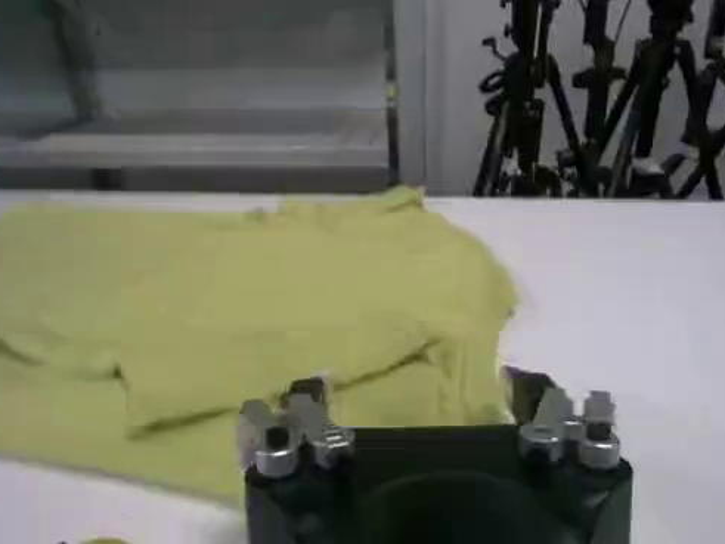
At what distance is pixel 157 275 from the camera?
0.398 meters

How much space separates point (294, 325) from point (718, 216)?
1.298 ft

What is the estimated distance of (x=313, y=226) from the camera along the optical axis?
18.32 inches

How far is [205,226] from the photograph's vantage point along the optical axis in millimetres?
484

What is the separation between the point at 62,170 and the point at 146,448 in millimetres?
1412

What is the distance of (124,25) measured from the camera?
4.366 ft

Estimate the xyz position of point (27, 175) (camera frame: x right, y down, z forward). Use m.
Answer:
(-0.801, -0.231, 1.255)

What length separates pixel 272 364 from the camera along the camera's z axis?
285 millimetres

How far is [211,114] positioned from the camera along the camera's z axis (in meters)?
1.338

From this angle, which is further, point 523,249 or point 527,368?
point 523,249

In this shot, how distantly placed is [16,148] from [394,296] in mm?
1172

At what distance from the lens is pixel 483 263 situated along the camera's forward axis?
0.368 meters

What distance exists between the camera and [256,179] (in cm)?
141.5

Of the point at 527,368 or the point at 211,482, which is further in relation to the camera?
the point at 527,368

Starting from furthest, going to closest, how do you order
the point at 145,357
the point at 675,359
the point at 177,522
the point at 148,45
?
1. the point at 148,45
2. the point at 145,357
3. the point at 675,359
4. the point at 177,522

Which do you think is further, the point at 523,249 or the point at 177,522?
the point at 523,249

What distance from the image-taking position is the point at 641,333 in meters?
0.280

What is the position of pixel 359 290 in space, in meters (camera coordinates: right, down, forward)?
(-0.001, 0.013, 0.351)

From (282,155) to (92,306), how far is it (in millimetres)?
677

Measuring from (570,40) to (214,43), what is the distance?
91.8 cm

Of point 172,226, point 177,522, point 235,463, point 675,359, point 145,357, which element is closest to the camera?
point 177,522

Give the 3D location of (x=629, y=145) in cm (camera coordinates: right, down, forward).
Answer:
(54.9, -25.9, 95.6)

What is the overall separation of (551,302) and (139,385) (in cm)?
25.5
